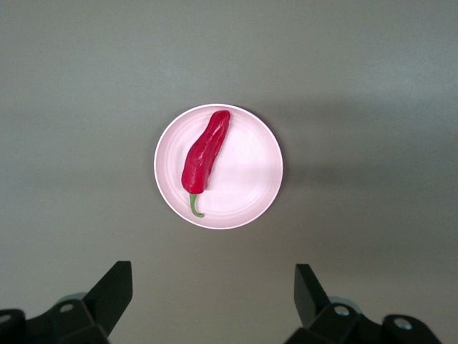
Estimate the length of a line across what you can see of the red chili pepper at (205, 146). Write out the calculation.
Physical size ~ 14.9 cm
Edges: (190, 202), (215, 112)
Apparent size = sqrt((215 - 190)**2 + (202 - 112)**2) = 93 px
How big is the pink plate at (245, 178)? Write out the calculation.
Physical size ~ 19.7 cm
Edges: (154, 166), (282, 166)
Apparent size = 282 - 154 = 128 px
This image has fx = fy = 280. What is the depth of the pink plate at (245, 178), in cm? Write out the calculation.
Depth = focal length * physical size / apparent size = 280 * 19.7 / 128 = 43.1 cm
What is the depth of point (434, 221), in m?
0.451
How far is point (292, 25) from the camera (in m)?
0.389
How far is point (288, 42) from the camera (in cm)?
39.5
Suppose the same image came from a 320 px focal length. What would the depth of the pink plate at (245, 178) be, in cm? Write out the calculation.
Depth = focal length * physical size / apparent size = 320 * 19.7 / 128 = 49.2 cm
